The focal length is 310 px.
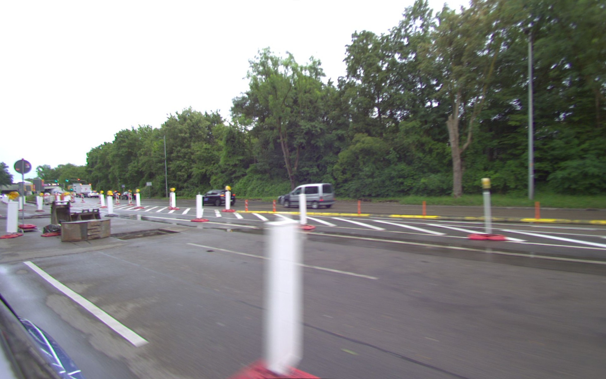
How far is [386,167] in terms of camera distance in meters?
29.2

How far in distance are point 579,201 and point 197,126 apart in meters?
49.3

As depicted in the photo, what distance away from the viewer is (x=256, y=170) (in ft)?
135

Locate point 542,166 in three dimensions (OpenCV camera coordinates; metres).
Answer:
(15.79, -1.37, 20.39)

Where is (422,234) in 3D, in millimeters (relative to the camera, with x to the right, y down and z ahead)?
(3728, 1349, 9469)

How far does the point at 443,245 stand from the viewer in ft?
26.0

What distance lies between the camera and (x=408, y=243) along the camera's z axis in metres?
8.36

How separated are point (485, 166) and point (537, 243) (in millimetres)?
17021

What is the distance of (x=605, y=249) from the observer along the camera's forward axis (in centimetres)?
678

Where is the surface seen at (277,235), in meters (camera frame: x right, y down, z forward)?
(-0.67, 1.48, 10.12)

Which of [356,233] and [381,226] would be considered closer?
[356,233]

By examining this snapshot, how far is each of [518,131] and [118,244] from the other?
27.6m

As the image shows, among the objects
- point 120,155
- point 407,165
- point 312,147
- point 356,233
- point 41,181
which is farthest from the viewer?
point 120,155

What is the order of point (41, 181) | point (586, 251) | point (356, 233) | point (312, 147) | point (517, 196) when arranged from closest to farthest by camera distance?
point (586, 251) < point (356, 233) < point (517, 196) < point (312, 147) < point (41, 181)

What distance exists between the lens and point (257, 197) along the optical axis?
119ft

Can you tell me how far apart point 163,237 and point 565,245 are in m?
11.4

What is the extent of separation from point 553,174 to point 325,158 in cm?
1736

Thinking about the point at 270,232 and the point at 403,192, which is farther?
the point at 403,192

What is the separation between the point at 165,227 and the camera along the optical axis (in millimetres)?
13751

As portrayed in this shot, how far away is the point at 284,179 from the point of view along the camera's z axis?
37050mm

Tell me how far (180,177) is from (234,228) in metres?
40.7

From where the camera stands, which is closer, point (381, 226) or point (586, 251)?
point (586, 251)

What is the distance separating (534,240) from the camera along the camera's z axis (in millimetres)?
8048
